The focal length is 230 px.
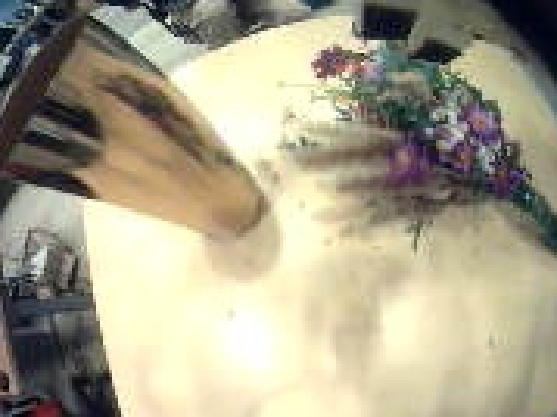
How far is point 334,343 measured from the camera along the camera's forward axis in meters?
0.267

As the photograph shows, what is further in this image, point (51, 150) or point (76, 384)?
point (76, 384)

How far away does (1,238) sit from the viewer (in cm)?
170.5

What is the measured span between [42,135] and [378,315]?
0.340 meters

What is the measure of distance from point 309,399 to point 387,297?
168 mm

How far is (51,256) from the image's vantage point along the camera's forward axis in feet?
4.060

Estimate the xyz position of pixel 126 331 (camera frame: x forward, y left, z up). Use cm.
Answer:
(31.1, 26.8, -20.4)

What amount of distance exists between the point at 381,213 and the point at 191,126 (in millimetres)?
245

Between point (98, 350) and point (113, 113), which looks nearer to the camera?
point (113, 113)

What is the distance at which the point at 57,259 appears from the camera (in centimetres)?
128.7

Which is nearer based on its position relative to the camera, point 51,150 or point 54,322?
point 51,150

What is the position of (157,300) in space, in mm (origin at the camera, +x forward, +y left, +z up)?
(320, 193, -139)

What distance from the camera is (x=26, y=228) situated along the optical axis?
5.150 feet

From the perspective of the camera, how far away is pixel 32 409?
1.455 feet

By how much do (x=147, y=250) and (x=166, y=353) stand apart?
0.595ft

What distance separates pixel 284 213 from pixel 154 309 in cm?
25.6

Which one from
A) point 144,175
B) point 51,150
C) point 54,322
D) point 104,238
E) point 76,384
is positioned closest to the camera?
point 51,150

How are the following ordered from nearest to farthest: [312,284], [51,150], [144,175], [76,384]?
[51,150] → [144,175] → [312,284] → [76,384]

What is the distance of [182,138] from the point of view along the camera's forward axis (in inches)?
5.79

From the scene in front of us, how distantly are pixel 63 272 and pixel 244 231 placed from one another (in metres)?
1.843

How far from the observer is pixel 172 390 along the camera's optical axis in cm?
26.7

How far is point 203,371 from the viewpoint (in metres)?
0.273

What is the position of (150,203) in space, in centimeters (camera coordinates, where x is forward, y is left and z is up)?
(16.2, 9.2, 0.9)
